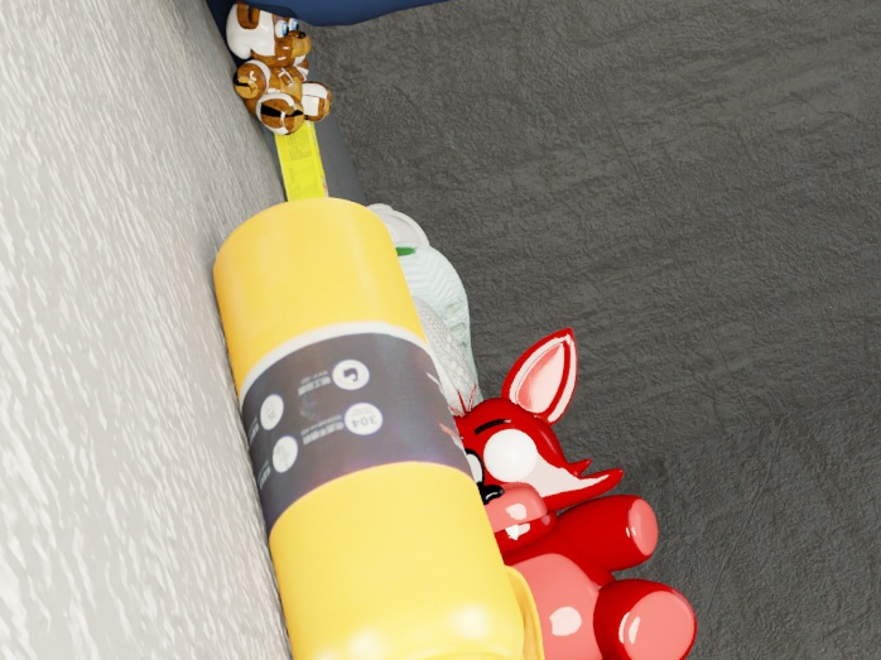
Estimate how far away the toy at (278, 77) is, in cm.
83.4
